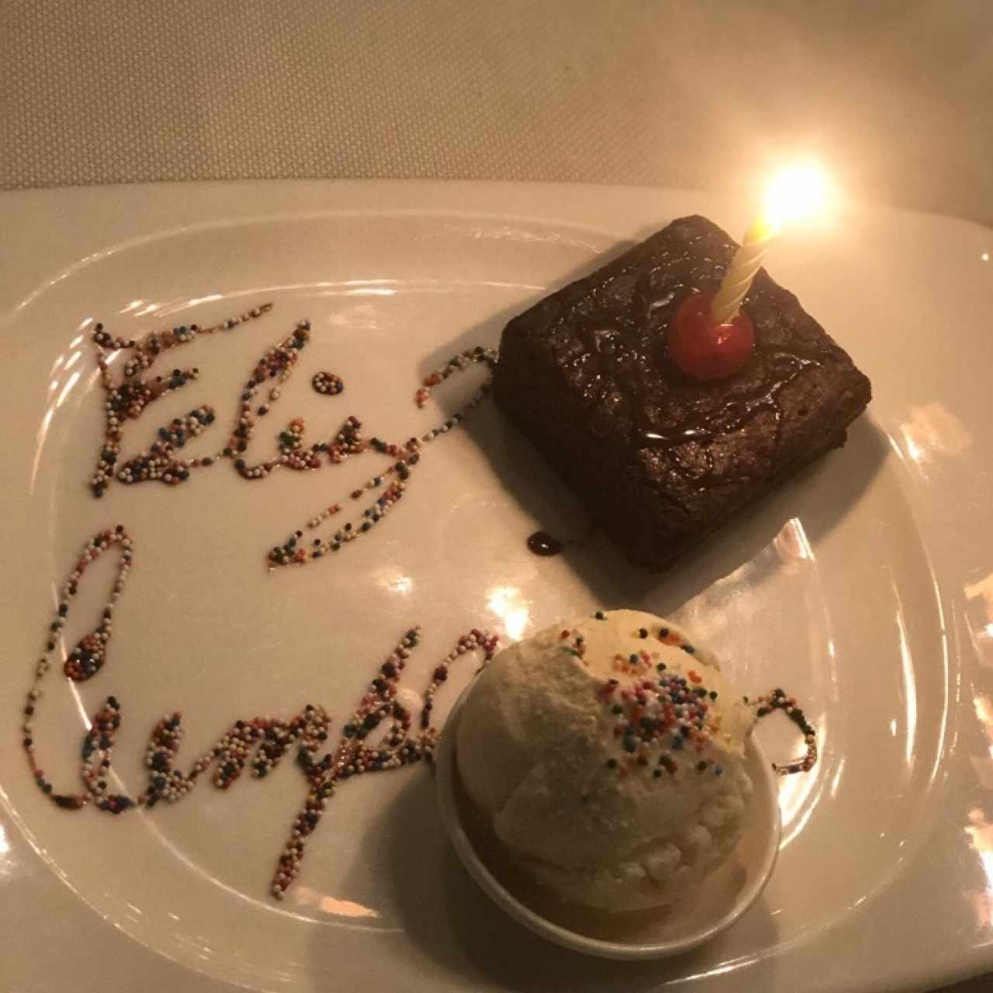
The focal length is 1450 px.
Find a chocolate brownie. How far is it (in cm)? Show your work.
Position in the image: (663, 413)
Edges: (496, 375), (854, 416)
Span in pixels = sqrt((854 - 496)^2 + (416 - 375)^2) = 360 px
Physical span: about 8.4 cm
Depth = focal length * physical span / span in pixels = 1450 * 8.4 / 360 = 33.8 cm
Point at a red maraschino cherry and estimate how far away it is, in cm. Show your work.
Position in the image: (708, 340)
Edges: (676, 319), (744, 364)
Span in pixels = sqrt((744 - 676)^2 + (364 - 319)^2) = 82 px
Physical span: about 1.9 cm
Depth = focal length * physical span / span in pixels = 1450 * 1.9 / 82 = 33.6 cm
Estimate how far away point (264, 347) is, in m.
0.361
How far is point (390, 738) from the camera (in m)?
0.319
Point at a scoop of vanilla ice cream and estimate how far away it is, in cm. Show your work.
Position in the image: (608, 759)
Edges: (518, 644), (703, 876)
Span in pixels = sqrt((703 - 518)^2 + (876 - 644)^2) = 297 px
Physical span: about 5.7 cm
Depth = focal length * physical span / span in pixels = 1450 * 5.7 / 297 = 27.8 cm
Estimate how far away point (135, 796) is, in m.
0.306
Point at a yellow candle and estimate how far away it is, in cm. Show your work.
Position in the image: (762, 231)
Edges: (714, 321), (811, 166)
Span in pixels = sqrt((811 - 714)^2 + (321 - 166)^2) = 183 px
Physical span: about 4.1 cm
Depth = focal length * physical span / span in pixels = 1450 * 4.1 / 183 = 32.5 cm
